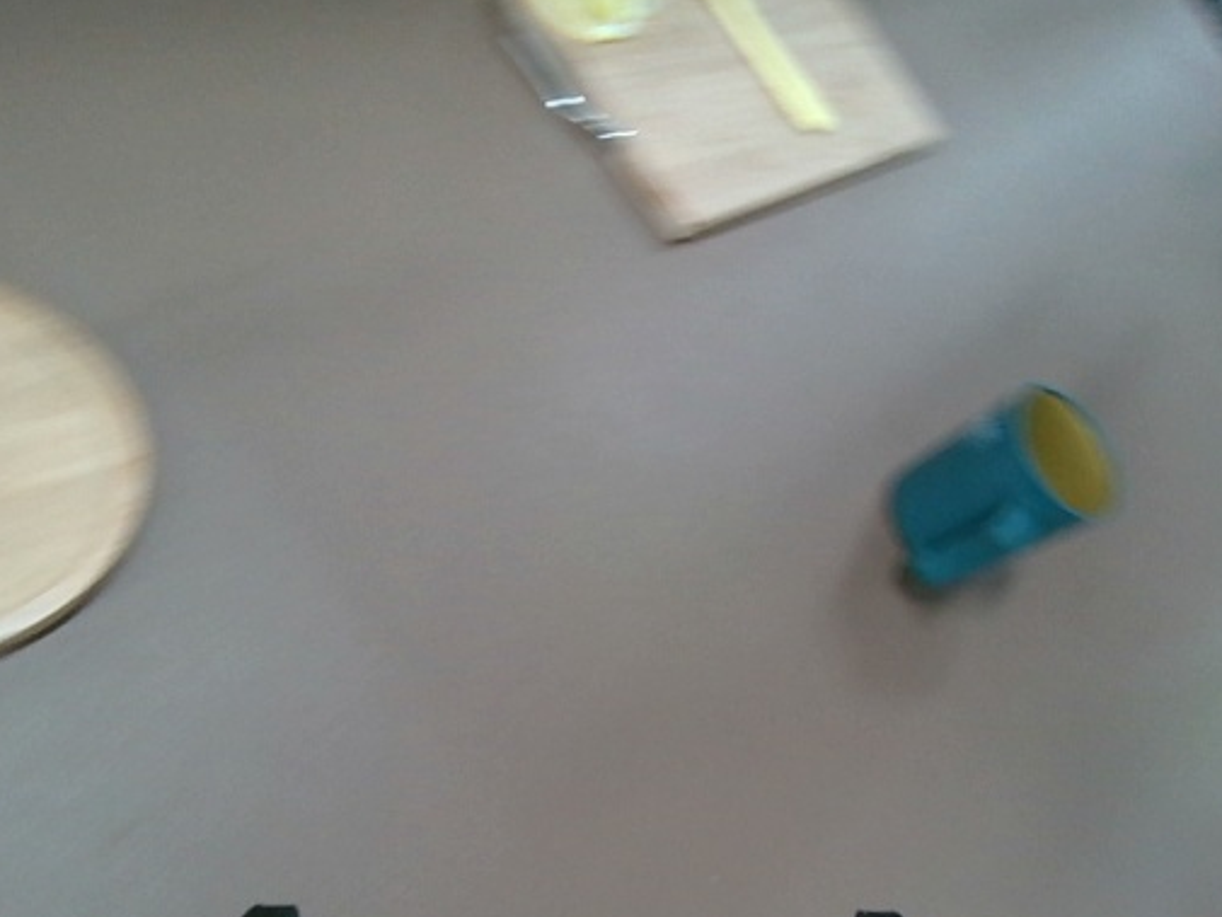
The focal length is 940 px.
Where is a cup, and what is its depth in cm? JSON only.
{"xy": [1027, 475], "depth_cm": 46.9}
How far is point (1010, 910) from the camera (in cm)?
48.0
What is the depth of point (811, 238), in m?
0.609
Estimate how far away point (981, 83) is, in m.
0.847
